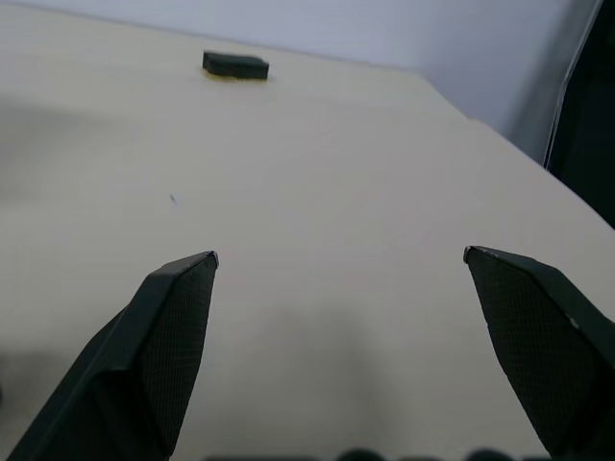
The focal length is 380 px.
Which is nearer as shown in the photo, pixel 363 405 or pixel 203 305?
pixel 203 305

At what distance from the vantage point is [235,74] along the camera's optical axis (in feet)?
1.400

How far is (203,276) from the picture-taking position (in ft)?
0.302

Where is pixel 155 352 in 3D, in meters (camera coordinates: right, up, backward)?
(-0.026, -0.021, -0.065)

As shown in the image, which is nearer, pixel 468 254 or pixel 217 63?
pixel 468 254

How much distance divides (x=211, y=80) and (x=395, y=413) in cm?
39.2

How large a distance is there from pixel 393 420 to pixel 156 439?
0.288 ft

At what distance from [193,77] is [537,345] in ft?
1.394

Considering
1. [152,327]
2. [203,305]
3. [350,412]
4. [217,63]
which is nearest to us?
[152,327]

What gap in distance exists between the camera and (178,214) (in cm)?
20.2

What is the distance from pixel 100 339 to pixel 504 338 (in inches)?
3.31

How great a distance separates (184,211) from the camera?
0.206 meters

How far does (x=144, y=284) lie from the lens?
0.075 metres

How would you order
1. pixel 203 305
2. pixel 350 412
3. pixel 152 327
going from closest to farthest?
pixel 152 327
pixel 203 305
pixel 350 412

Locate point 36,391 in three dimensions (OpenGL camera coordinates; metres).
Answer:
(-0.084, -0.051, -0.118)

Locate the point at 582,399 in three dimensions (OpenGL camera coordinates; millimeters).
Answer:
(48, -29, -64)

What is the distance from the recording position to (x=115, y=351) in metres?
0.061

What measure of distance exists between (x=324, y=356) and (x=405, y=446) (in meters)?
0.040

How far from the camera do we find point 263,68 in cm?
43.4

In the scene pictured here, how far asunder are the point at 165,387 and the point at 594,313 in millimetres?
79

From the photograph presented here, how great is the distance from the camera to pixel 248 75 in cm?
43.3

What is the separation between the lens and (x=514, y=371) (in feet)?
0.268

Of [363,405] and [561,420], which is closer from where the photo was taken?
[561,420]
